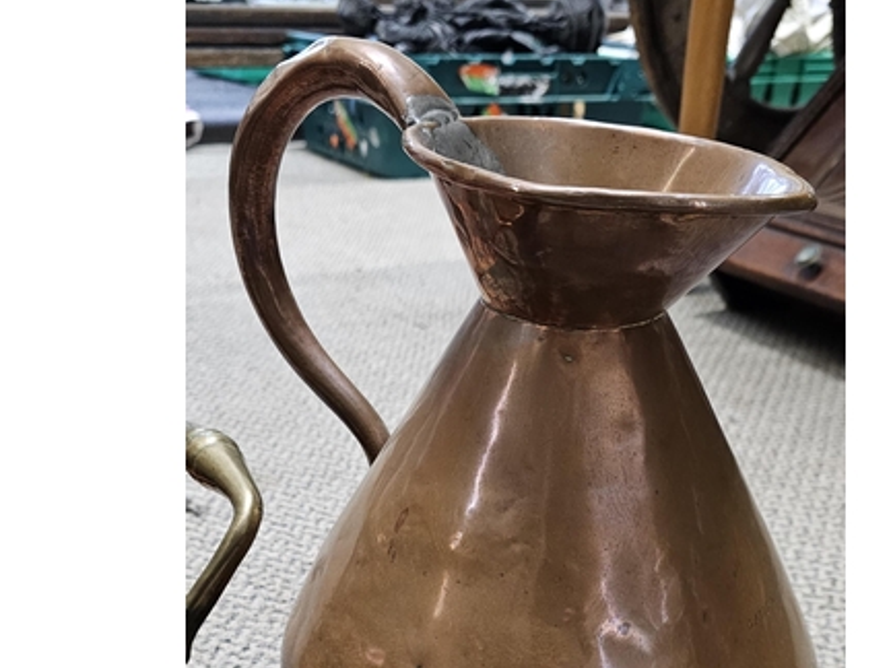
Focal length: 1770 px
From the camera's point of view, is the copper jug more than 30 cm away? Yes.
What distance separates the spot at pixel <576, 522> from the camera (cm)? 62.2 cm.
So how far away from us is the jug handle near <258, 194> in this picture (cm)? 68.1 cm.
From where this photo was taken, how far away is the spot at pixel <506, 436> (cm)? 62.8 cm.
